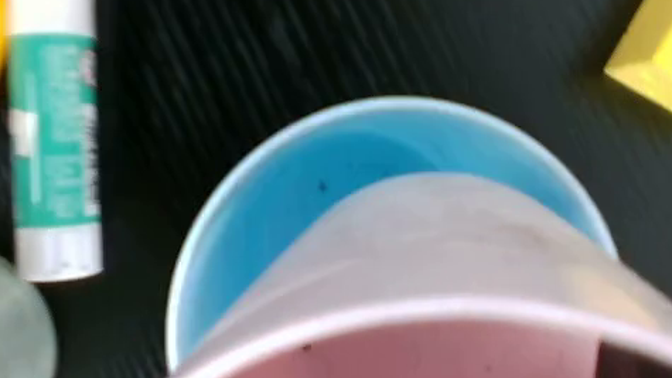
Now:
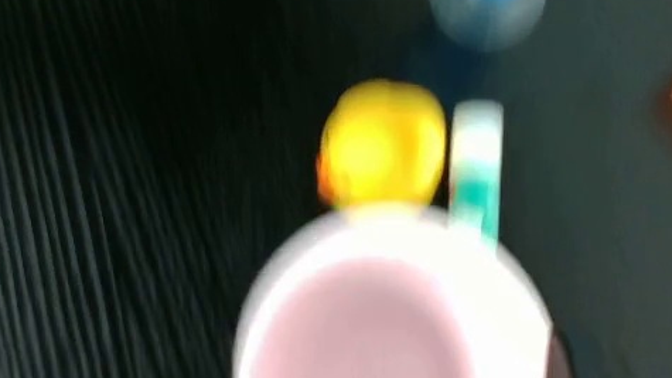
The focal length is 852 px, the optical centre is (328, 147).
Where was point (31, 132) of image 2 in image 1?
out of view
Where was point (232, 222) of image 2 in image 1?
out of view
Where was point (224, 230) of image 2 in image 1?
out of view
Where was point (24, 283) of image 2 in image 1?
out of view
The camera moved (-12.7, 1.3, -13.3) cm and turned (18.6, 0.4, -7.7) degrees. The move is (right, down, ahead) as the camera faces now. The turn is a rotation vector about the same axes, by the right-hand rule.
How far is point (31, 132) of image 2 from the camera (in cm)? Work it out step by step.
Match in image 1: out of view, so can't triangulate
Estimated depth ≈ 34.1 cm
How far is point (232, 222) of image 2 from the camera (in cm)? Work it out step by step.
Match in image 1: out of view, so can't triangulate
Estimated depth ≈ 33.4 cm
